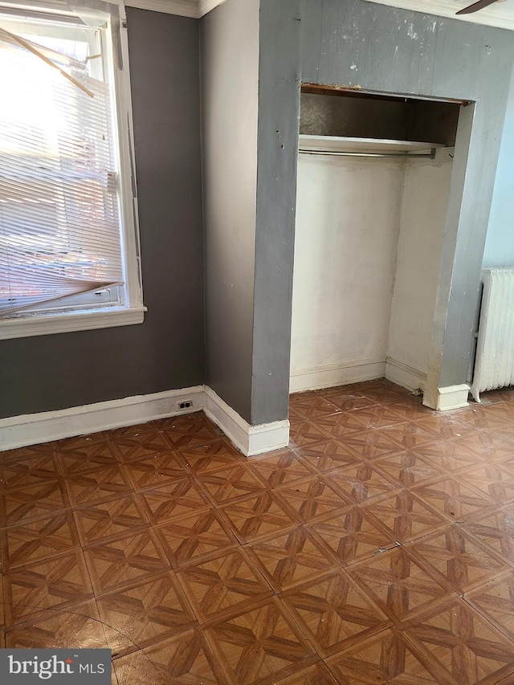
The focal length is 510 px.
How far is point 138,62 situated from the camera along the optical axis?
2.62m

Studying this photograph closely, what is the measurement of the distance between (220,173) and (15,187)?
103 centimetres

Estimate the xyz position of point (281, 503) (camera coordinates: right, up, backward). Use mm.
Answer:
(114, -747, -2361)

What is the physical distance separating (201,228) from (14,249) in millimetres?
1027

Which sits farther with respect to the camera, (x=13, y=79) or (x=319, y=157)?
(x=319, y=157)

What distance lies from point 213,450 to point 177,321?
0.81 m

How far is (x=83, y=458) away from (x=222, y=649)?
1.41m

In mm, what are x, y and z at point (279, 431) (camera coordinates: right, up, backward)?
(123, -495, -2818)

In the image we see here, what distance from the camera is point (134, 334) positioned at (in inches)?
117

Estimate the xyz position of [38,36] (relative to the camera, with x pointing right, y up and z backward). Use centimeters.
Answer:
(-104, 147, -243)

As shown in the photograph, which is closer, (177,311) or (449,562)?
(449,562)

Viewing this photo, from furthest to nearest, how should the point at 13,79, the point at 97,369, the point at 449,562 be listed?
1. the point at 97,369
2. the point at 13,79
3. the point at 449,562

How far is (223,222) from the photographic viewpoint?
2764 mm

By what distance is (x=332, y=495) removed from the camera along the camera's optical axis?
95.4 inches

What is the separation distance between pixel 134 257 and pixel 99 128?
0.68 m

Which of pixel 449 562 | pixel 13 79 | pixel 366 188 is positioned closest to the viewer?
pixel 449 562

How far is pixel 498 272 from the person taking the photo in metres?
3.26

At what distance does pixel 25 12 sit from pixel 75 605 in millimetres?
2574

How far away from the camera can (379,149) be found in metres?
3.33

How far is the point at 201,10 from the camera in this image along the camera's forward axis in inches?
103

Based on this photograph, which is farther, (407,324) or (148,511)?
(407,324)

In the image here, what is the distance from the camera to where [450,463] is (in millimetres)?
2727

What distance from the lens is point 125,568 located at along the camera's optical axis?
76.5 inches
